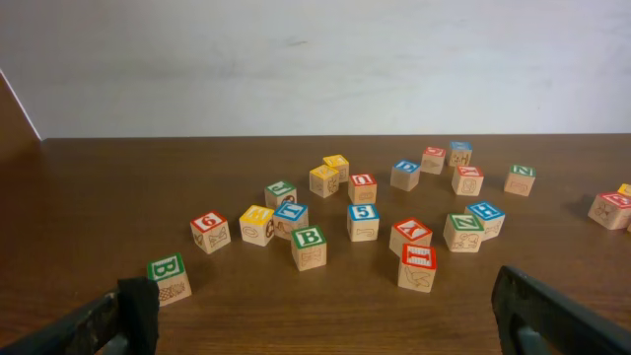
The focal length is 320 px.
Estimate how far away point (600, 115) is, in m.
0.601
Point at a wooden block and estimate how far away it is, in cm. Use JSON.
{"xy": [165, 269], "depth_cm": 29.0}
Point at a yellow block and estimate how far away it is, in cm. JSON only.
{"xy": [257, 215], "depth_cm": 35.9}
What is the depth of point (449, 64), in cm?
55.8
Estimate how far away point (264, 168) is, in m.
0.518
